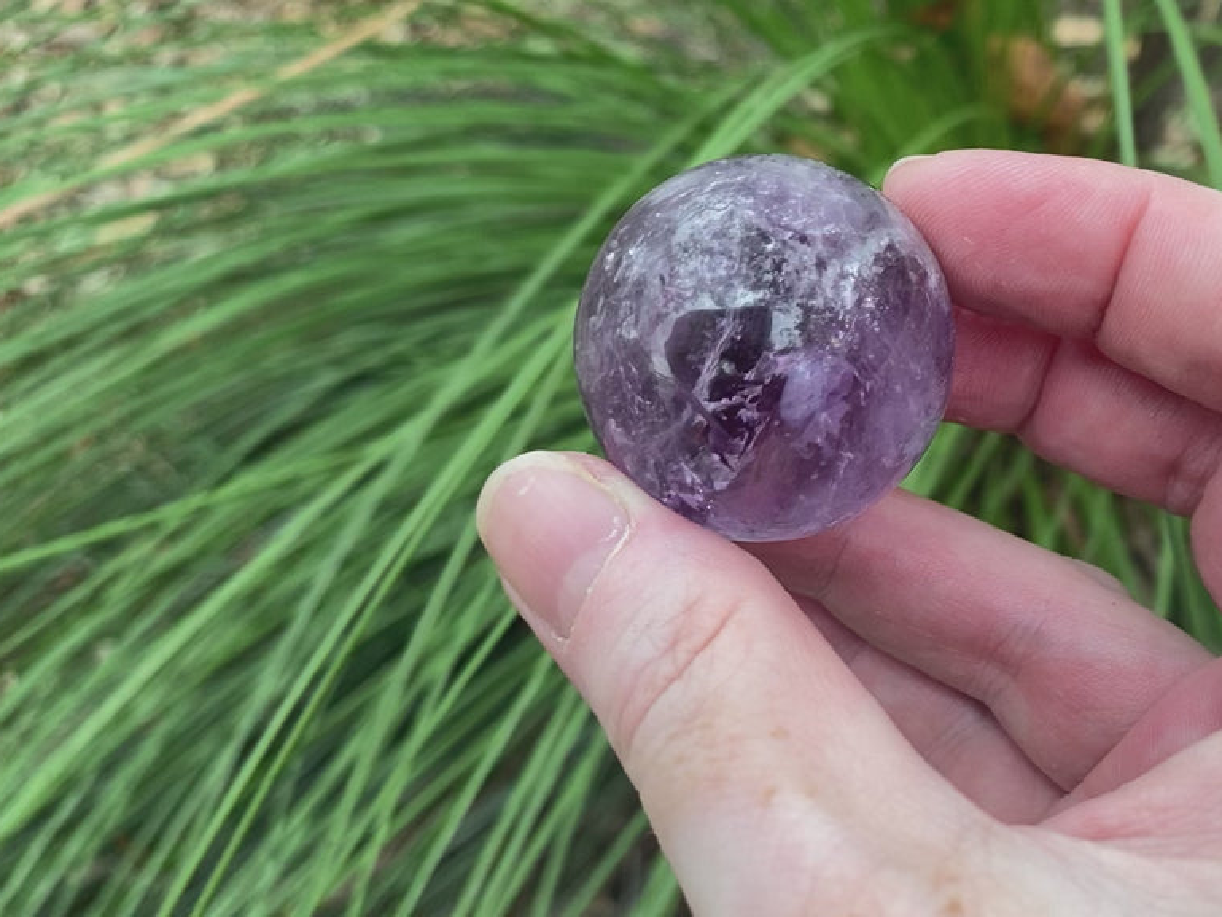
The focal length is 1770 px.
Judging by the image, how wide do you think the amethyst sphere near (762, 344) is? In mm, please. Answer: 40 mm
Depth estimate for the amethyst sphere near (762, 344), please. In mm, please. Answer: 182 mm
